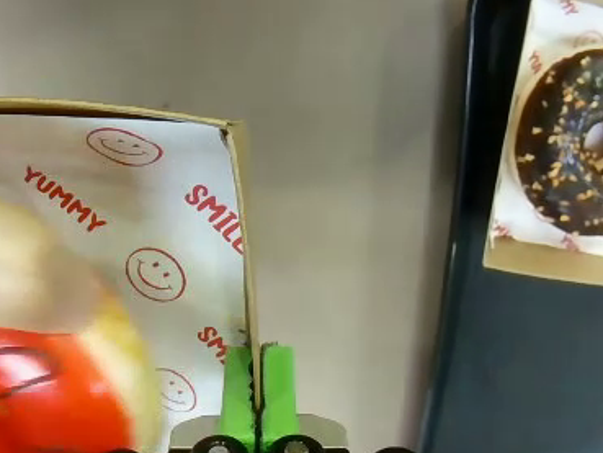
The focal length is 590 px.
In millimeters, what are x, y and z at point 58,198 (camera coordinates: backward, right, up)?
(-132, -58, 7)

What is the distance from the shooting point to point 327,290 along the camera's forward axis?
1.113ft

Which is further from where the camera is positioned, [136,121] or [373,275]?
[373,275]

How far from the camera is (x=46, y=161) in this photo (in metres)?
0.128

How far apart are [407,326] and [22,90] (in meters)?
0.262

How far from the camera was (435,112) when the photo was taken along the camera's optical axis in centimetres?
29.7

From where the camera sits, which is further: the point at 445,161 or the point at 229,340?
the point at 445,161

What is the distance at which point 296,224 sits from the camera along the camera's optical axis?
0.324 metres

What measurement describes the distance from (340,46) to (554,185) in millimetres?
124

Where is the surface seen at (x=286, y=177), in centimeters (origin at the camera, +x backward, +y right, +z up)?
(-31.4, -0.8, 2.6)

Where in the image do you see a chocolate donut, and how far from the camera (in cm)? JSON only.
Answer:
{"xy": [598, 144], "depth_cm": 26.7}

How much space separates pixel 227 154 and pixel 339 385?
0.269 meters

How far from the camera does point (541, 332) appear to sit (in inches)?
13.39

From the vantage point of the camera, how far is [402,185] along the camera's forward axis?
313 mm

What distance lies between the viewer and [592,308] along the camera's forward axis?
1.093ft

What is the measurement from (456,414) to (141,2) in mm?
311

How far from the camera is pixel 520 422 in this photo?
1.206 ft

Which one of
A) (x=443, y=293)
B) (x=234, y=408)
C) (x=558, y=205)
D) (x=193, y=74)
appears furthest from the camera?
(x=443, y=293)

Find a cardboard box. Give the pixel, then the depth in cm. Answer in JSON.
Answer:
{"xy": [134, 228], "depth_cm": 13.7}
